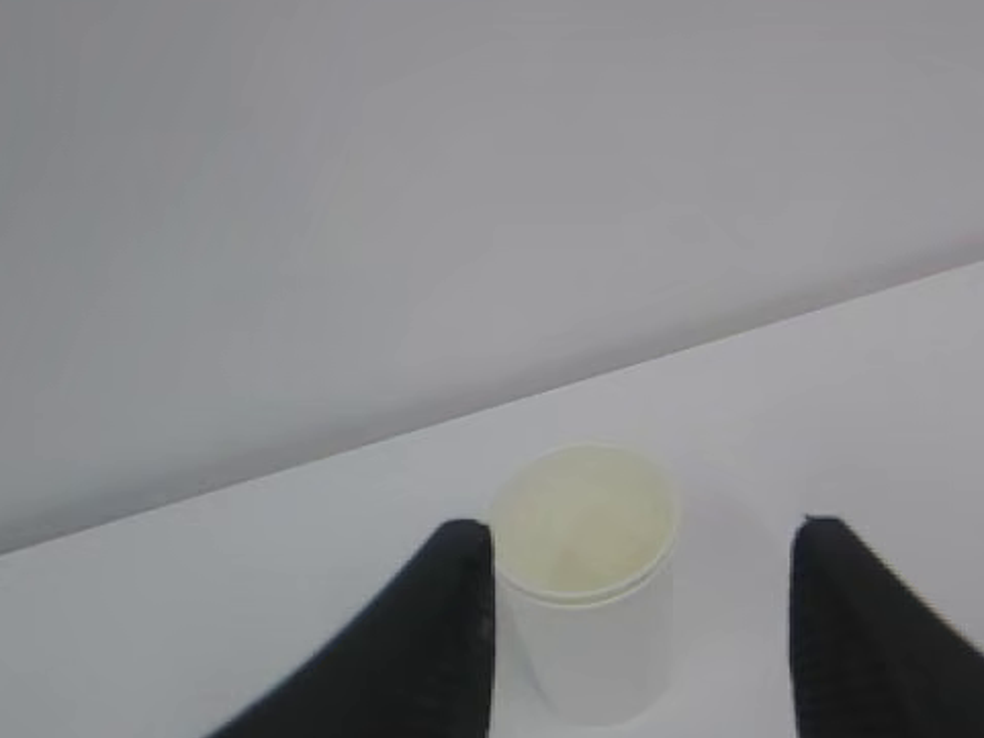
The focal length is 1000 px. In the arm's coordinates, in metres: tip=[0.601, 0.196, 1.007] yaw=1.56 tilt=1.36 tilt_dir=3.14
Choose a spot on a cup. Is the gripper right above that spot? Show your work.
Cup: at (584, 608)
Spot straight below the gripper: below the picture
Offset right in the picture ≈ -0.024 m
Offset up in the picture ≈ 0.139 m
Picture right, in the arm's axes = (cos(yaw), sin(yaw)) = (cos(1.56), sin(1.56)) = (0.011, 1.000)
Picture up, in the arm's axes = (-sin(yaw), cos(yaw)) = (-1.000, 0.011)
Move = offset right × picture right + offset up × picture up = -0.024 × (0.011, 1.000) + 0.139 × (-1.000, 0.011) = (-0.139, -0.022) m
New position = tip + move = (0.601, 0.196) + (-0.139, -0.022) = (0.462, 0.174) m
Distance to move = √((-0.139)² + (-0.022)²) = 0.141 m
Lined up (within 0.02 m)? 0.141 ≥ 0.02, so no
